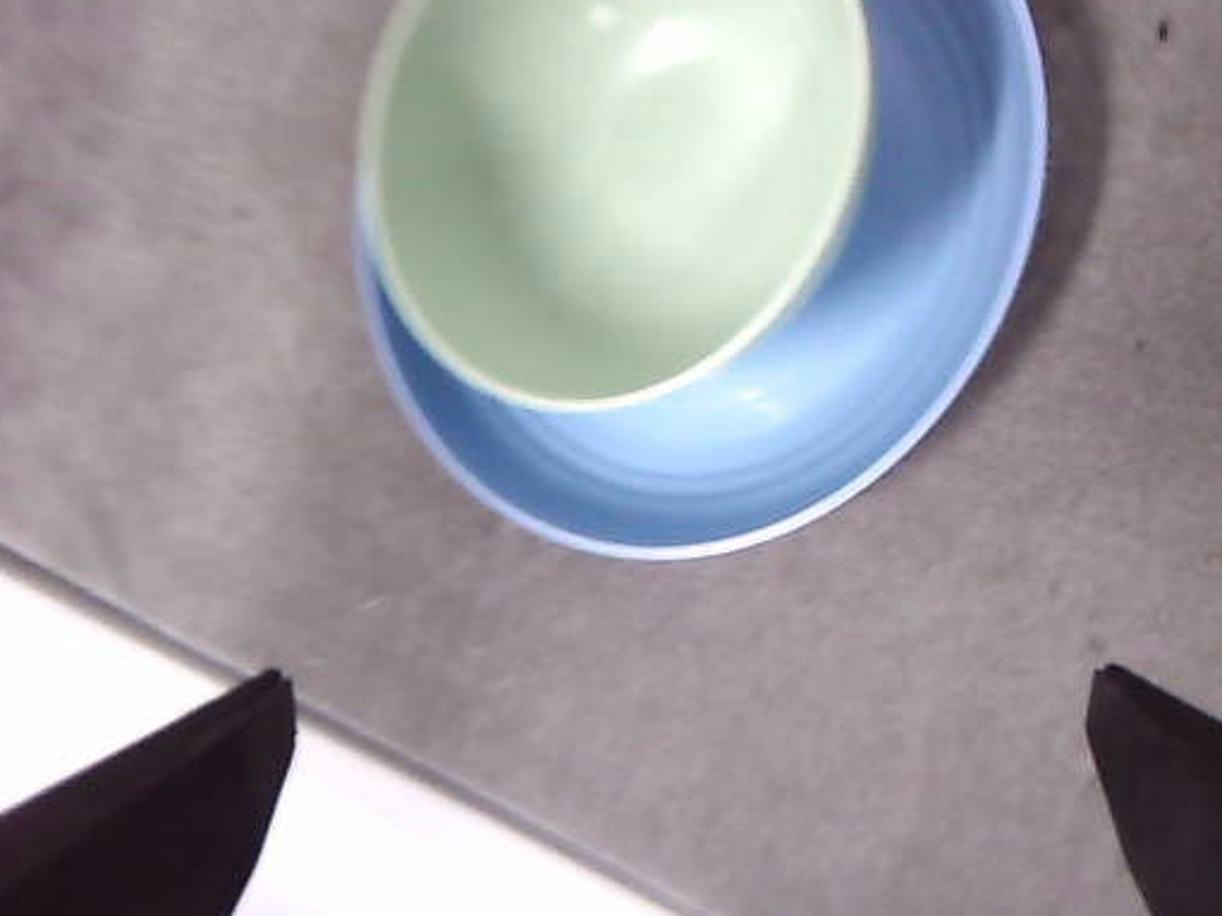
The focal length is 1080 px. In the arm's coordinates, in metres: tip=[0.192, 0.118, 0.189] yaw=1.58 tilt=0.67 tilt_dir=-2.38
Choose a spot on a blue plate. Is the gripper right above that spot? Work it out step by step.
Blue plate: pixel (723, 465)
Going straight down, the gripper lands at: (1007, 622)
Gap right in the picture ~ -0.072 m
Gap up in the picture ~ 0.041 m
Picture right, in the arm's axes = (cos(yaw), sin(yaw)) = (cos(1.58), sin(1.58)) = (-0.009, 1.000)
Picture up, in the arm's axes = (-sin(yaw), cos(yaw)) = (-1.000, -0.009)
Move = gap right * picture right + gap up * picture up = -0.072 * (-0.009, 1.000) + 0.041 * (-1.000, -0.009) = (-0.040, -0.072) m
Target = tip + move = (0.192, 0.118) + (-0.040, -0.072) = (0.152, 0.046) m
Distance to move = sqrt((-0.040)**2 + (-0.072)**2) = 0.082 m
Lined up (within 0.02 m)? 0.082 >= 0.02, so no
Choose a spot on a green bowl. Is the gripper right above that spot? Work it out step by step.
Green bowl: pixel (615, 125)
Going straight down, the gripper lands at: (1007, 622)
Gap right in the picture ~ -0.106 m
Gap up in the picture ~ 0.141 m
Picture right, in the arm's axes = (cos(yaw), sin(yaw)) = (cos(1.58), sin(1.58)) = (-0.009, 1.000)
Picture up, in the arm's axes = (-sin(yaw), cos(yaw)) = (-1.000, -0.009)
Move = gap right * picture right + gap up * picture up = -0.106 * (-0.009, 1.000) + 0.141 * (-1.000, -0.009) = (-0.140, -0.107) m
Target = tip + move = (0.192, 0.118) + (-0.140, -0.107) = (0.052, 0.011) m
Distance to move = sqrt((-0.140)**2 + (-0.107)**2) = 0.176 m
Lined up (within 0.02 m)? 0.176 >= 0.02, so no
